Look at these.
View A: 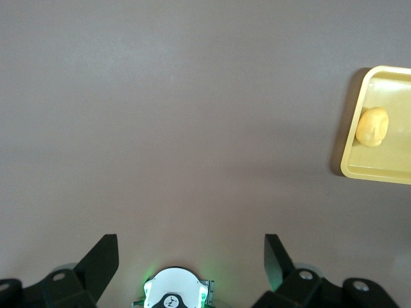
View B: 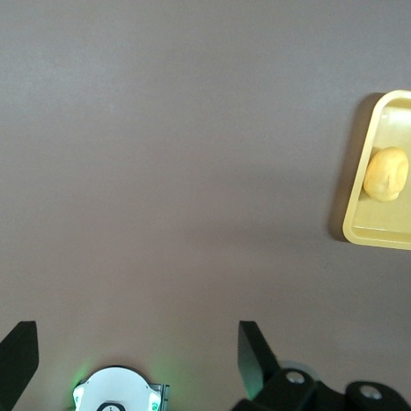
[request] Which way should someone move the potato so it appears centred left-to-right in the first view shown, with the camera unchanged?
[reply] left
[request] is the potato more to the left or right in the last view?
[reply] right
